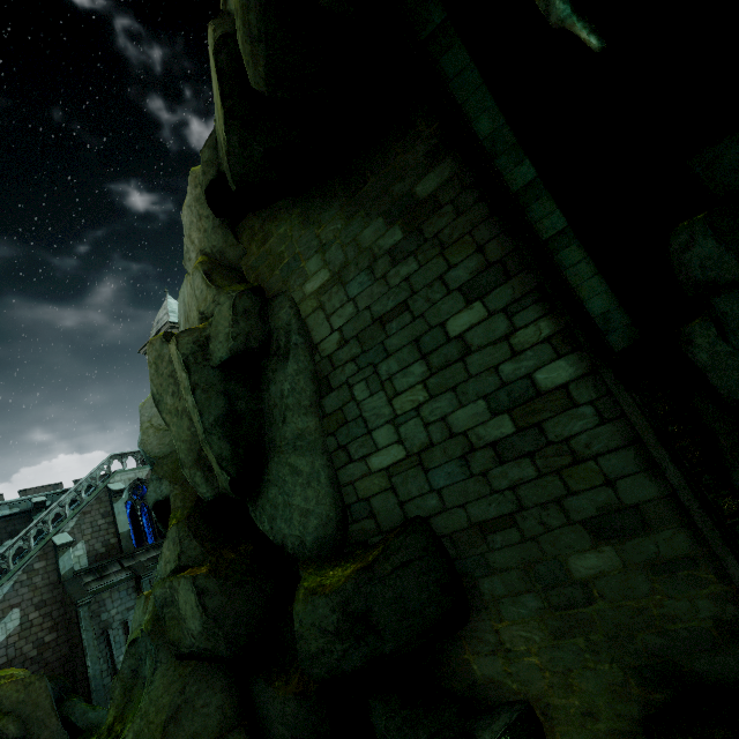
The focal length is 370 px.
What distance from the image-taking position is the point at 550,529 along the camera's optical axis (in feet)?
21.8

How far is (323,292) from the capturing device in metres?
9.53

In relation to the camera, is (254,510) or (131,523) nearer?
(254,510)

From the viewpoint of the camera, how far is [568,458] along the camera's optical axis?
6.53 m

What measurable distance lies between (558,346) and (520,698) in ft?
21.4

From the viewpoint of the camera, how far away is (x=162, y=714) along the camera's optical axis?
943 cm

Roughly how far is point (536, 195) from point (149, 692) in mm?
14779

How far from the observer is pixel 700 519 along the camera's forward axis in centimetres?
554

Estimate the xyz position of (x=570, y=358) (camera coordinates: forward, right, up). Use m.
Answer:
(6.55, 3.57, 0.19)

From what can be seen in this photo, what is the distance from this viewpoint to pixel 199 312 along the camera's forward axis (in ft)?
35.2

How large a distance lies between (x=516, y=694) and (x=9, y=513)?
28.3 meters

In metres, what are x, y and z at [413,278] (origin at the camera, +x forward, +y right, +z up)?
(8.20, 0.99, 2.01)

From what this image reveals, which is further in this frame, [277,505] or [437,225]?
[277,505]

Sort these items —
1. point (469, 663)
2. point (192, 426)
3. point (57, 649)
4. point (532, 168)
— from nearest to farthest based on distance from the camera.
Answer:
point (532, 168), point (469, 663), point (192, 426), point (57, 649)

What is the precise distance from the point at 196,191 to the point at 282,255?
440 centimetres

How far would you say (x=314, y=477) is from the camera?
9281 mm

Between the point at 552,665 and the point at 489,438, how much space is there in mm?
4077

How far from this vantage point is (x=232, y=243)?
11336 millimetres

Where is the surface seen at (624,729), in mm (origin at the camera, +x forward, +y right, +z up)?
(6004, 4137, -5844)

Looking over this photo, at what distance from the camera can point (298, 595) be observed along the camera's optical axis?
777cm

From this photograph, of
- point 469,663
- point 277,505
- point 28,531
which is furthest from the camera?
point 28,531

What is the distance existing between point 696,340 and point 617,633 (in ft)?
16.0
